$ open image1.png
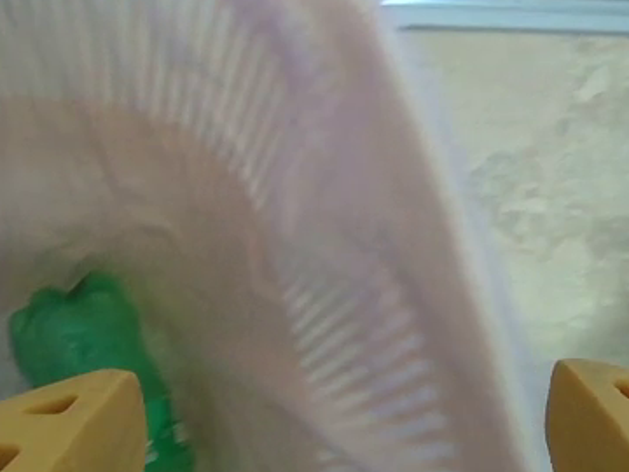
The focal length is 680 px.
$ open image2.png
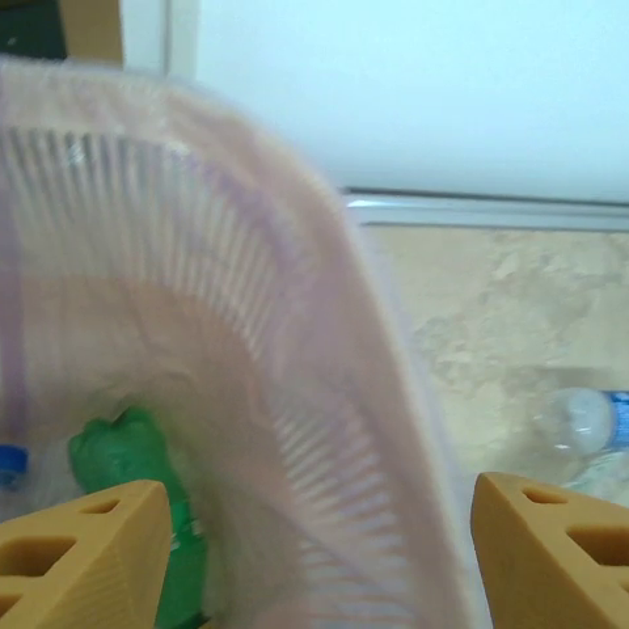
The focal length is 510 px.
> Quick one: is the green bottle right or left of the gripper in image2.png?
left
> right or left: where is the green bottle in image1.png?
left
